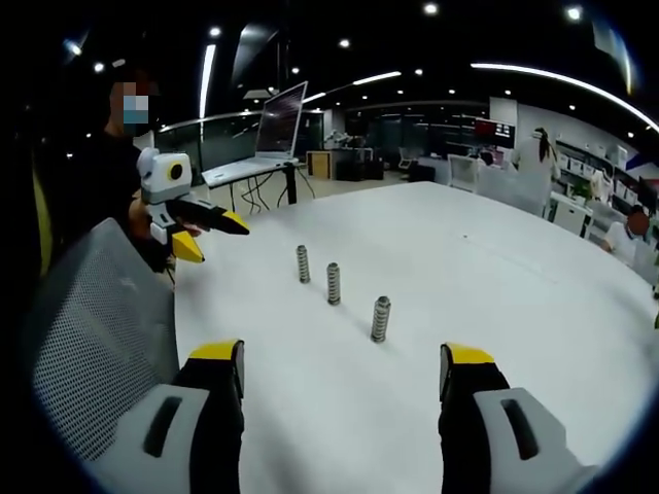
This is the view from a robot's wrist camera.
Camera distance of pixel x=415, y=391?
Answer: roughly 16.5 cm
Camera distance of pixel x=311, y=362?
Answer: roughly 20.3 cm
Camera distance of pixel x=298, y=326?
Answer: roughly 24.8 cm
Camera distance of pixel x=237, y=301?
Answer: roughly 28.7 cm
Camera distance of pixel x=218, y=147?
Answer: roughly 438.4 cm
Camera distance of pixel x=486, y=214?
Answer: roughly 63.5 cm
